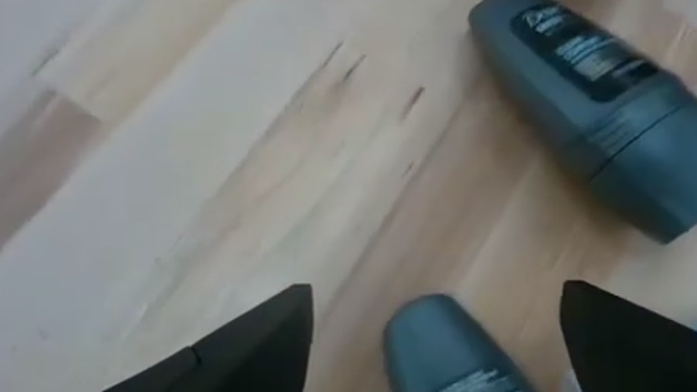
<question>What is the distance between the camera and the point at (x=417, y=305)?</question>
<answer>About 15.3 centimeters</answer>
<question>How far away from the viewer does the point at (x=342, y=25) sit?</question>
<answer>About 20.1 centimeters</answer>
<question>Check if the point at (x=103, y=83) is closer to camera than the point at (x=65, y=389).</question>
<answer>No</answer>
<question>what's the real distance the point at (x=95, y=291) to the point at (x=460, y=368)</question>
<answer>About 11.7 centimeters</answer>
<question>The point at (x=460, y=368) — depth?</question>
<answer>About 13.6 centimeters</answer>
